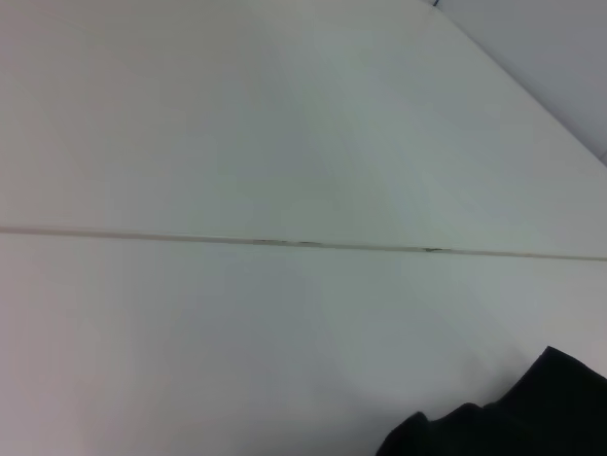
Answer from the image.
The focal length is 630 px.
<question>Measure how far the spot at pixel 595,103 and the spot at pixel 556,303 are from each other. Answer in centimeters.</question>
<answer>48.5 cm</answer>
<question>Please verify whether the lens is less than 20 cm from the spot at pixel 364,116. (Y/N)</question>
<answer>N</answer>
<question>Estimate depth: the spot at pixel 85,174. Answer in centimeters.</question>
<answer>31.5 cm</answer>
